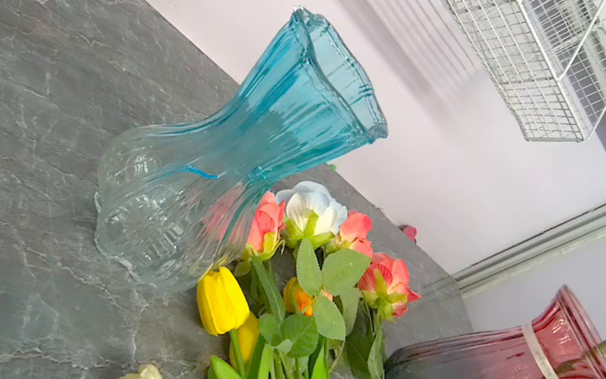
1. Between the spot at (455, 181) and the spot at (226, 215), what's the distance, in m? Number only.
0.628
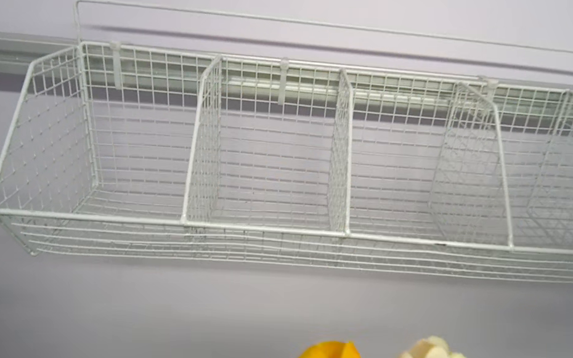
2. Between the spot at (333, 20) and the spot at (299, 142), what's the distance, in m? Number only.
0.122
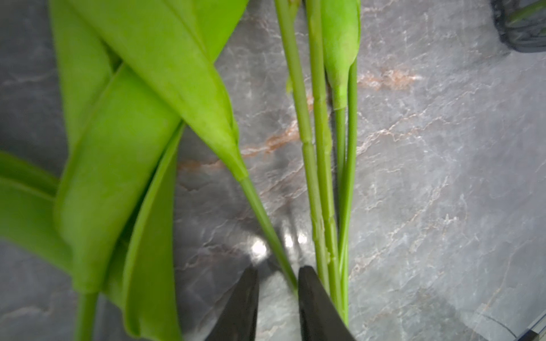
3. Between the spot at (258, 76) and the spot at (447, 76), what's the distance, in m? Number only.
0.150
